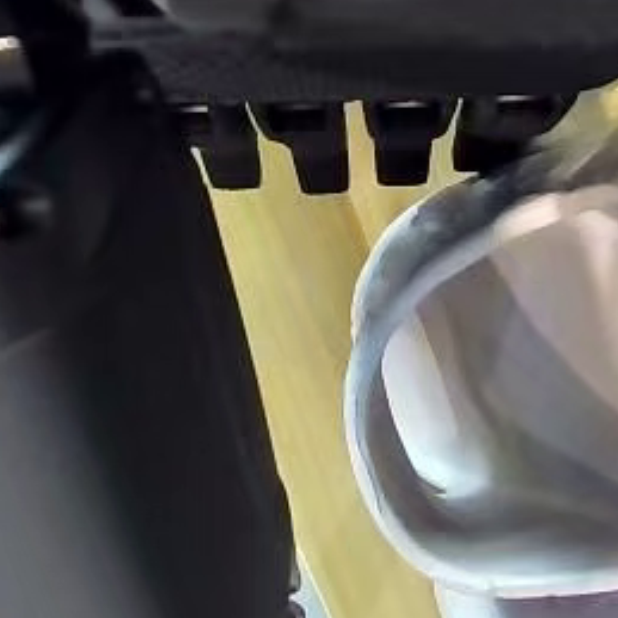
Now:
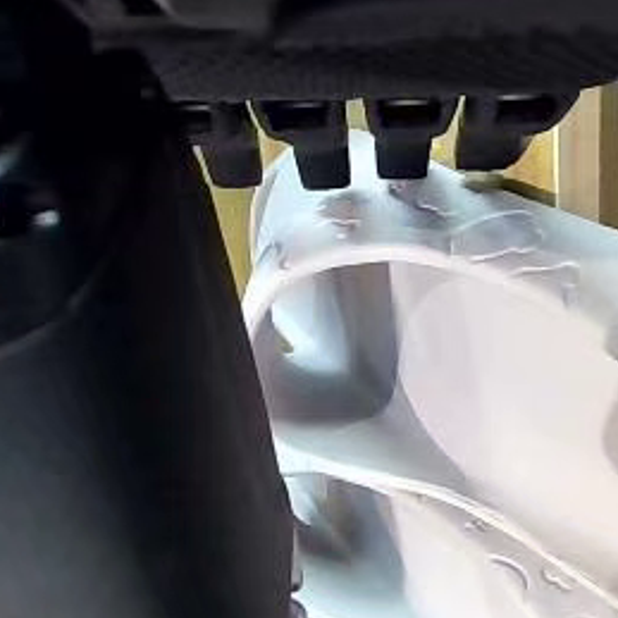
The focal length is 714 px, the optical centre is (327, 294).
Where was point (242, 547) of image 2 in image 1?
on the gripper
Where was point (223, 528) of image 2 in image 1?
on the gripper
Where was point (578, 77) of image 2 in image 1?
on the gripper
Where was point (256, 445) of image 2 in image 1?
on the gripper
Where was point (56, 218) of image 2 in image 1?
on the gripper
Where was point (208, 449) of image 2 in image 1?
on the gripper
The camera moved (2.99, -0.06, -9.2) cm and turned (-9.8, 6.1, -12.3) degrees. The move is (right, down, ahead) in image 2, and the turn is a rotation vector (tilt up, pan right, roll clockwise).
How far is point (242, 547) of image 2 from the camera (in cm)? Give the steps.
In image 1: it moves with the camera, so can't triangulate
Depth ≈ 7.3 cm
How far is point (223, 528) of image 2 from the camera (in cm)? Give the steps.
In image 1: it moves with the camera, so can't triangulate
Depth ≈ 7.0 cm
